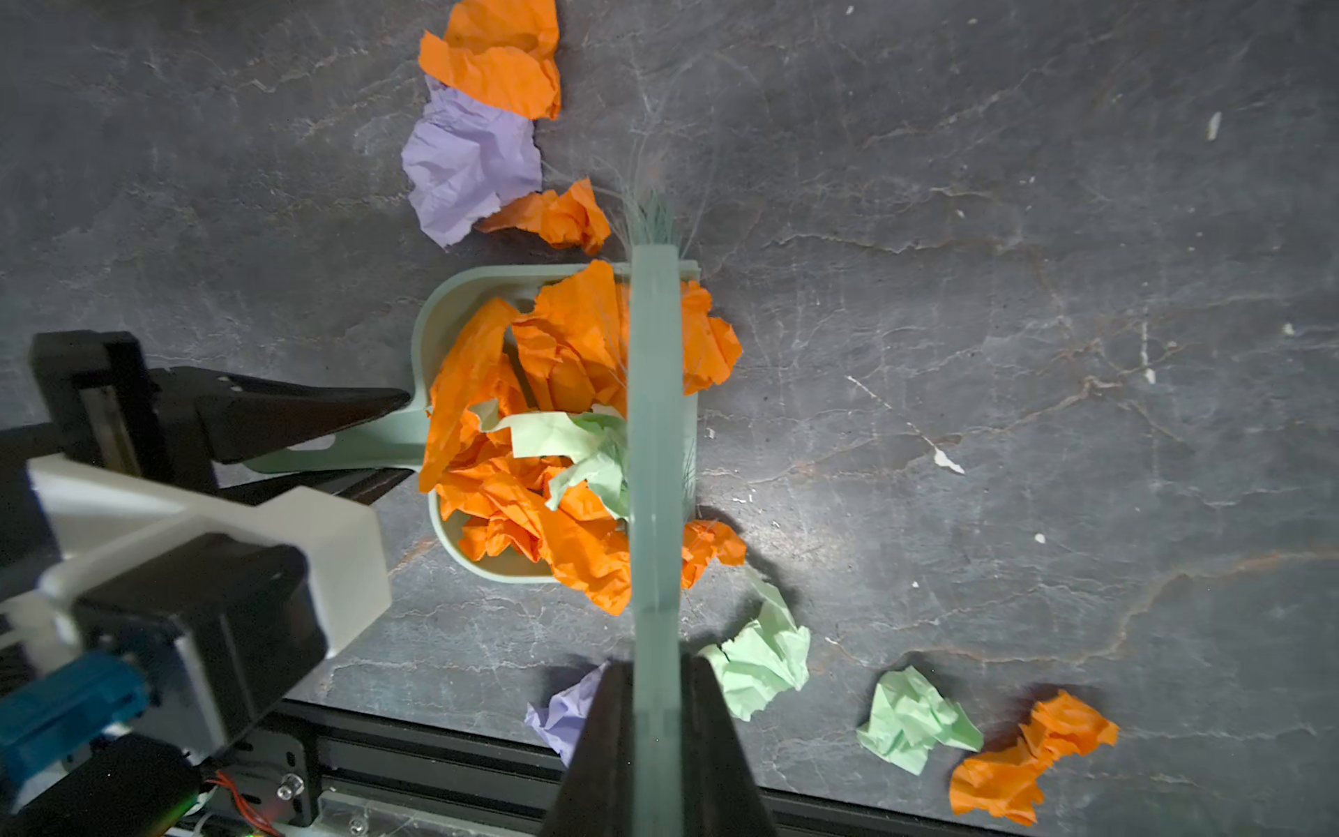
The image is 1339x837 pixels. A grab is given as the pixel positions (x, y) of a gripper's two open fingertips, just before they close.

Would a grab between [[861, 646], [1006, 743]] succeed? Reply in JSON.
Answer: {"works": false, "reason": "blocked"}

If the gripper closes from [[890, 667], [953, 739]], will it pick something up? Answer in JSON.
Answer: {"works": true}

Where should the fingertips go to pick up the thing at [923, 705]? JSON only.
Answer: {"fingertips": [[884, 658], [935, 766]]}

